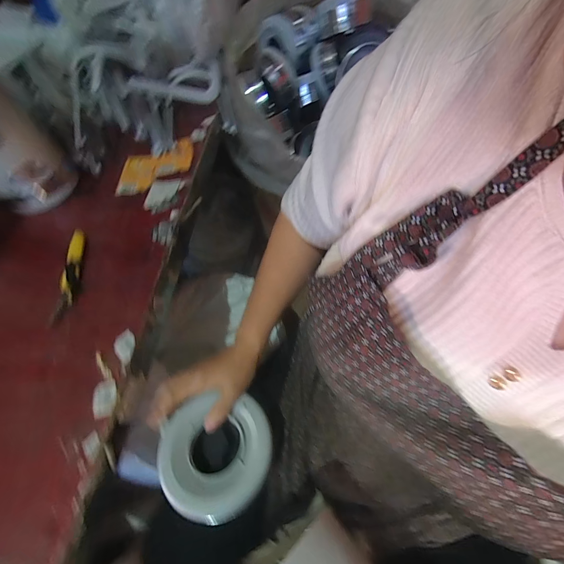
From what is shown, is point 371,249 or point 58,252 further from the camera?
point 58,252

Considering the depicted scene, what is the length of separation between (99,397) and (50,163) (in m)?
0.424

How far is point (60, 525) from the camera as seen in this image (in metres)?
0.291

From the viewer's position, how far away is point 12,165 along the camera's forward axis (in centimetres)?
44.1

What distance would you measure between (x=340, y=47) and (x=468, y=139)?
0.724 meters

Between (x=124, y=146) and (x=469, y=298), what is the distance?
0.730m

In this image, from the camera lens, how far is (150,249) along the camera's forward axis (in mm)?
452

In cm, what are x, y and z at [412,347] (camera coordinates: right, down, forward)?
(10.2, 5.1, 21.1)

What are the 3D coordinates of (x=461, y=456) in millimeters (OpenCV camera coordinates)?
(120, 117, 181)

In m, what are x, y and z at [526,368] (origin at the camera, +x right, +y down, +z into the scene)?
(0.151, 0.054, 0.168)

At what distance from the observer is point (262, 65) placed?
67.7 cm

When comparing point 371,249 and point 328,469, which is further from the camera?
point 328,469

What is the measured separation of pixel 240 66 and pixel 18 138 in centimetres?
50.5

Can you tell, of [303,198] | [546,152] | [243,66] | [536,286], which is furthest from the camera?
[243,66]

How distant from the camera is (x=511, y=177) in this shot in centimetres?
13.5

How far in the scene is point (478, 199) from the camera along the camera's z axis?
0.147 metres

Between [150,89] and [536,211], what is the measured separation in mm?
693

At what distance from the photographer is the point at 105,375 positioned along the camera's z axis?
35.9cm

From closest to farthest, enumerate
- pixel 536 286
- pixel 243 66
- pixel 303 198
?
pixel 536 286 → pixel 303 198 → pixel 243 66

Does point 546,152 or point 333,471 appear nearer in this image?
point 546,152

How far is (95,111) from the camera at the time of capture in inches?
23.46

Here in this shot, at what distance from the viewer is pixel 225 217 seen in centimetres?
92.3

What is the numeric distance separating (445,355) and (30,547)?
45.0 centimetres
